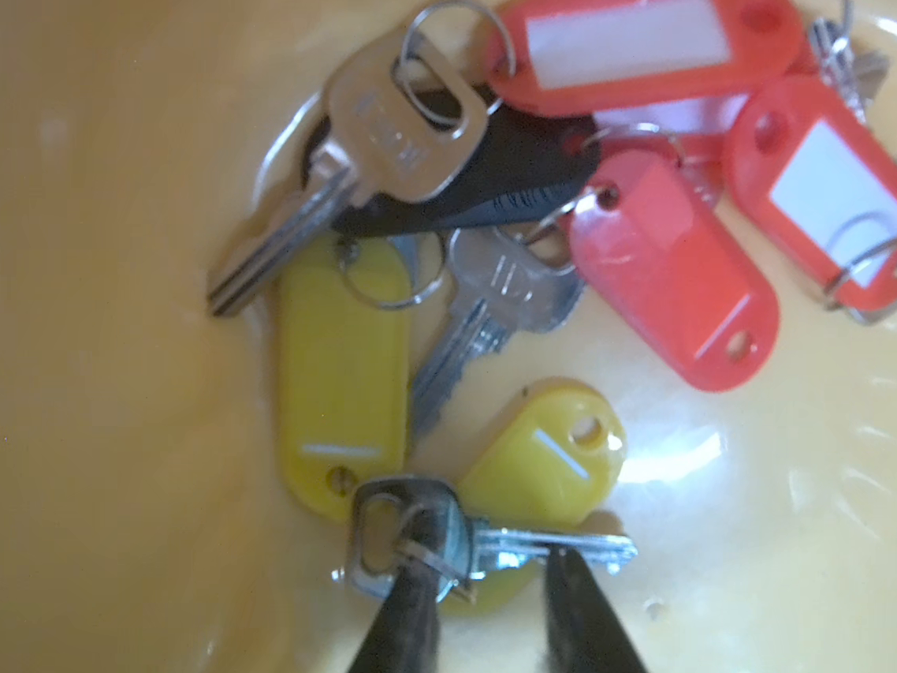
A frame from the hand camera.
Question: If someone said the yellow-tagged key at pixel [340, 338] is to the right of the red-tagged key at pixel [656, 253] in this photo, would they be wrong? Return JSON.
Answer: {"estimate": "yes"}

Question: Would it be wrong to deny that the red oblong tag at pixel [697, 33] is to the left of the black-tagged key at pixel [530, 167], from the camera's perspective? Return JSON.
Answer: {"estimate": "no"}

Question: If this photo were rotated 180 degrees, which would then sit nearer the top edge, the black-tagged key at pixel [530, 167] or the yellow-tagged key at pixel [340, 338]? Return JSON.
Answer: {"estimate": "the yellow-tagged key"}

Question: Copying the photo's arrangement of the red oblong tag at pixel [697, 33] and the yellow-tagged key at pixel [340, 338] onto a shelf, which side would the red oblong tag at pixel [697, 33] occupy, left or right? Return JSON.
Answer: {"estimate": "right"}

Question: If the red-tagged key at pixel [656, 253] were nudged away from the picture's centre line, which way would it travel, left or right? Return JSON.
Answer: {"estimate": "right"}

